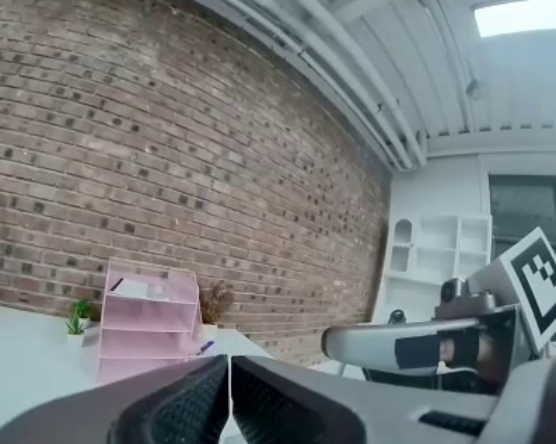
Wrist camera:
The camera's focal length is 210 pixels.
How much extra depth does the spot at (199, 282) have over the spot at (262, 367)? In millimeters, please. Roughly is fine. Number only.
797
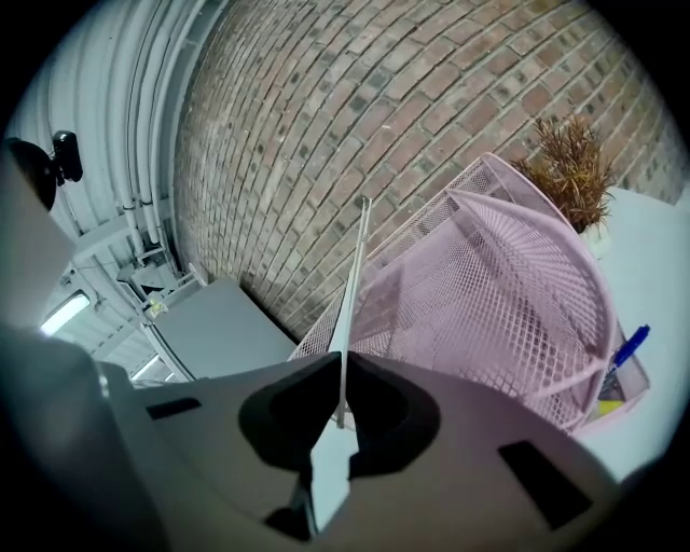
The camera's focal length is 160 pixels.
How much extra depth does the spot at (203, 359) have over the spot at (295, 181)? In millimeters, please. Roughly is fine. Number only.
71
